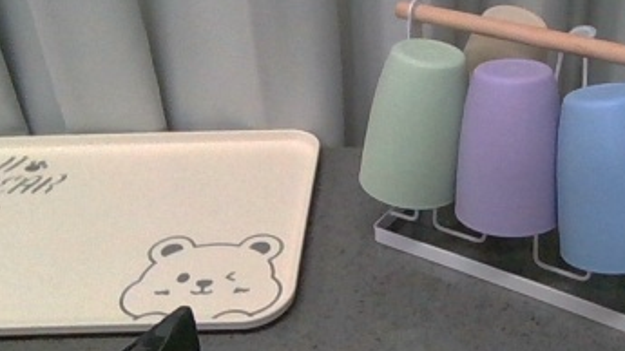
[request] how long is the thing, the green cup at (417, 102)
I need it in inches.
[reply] 4.7
